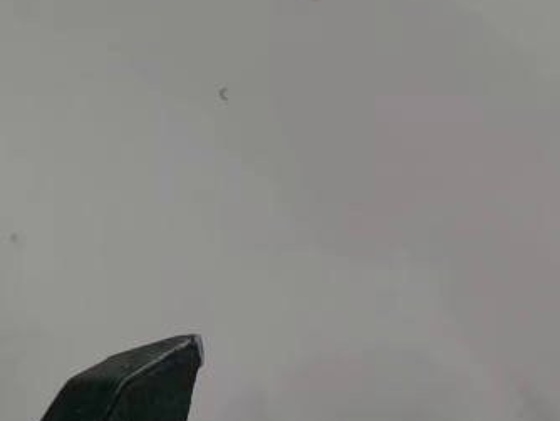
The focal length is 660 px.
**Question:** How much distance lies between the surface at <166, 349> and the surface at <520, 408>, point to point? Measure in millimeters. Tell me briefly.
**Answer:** approx 105 mm

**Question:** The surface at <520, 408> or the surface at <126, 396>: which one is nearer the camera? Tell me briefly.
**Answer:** The surface at <126, 396> sits closer.

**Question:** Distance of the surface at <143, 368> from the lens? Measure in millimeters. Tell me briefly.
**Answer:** 83 mm, roughly.

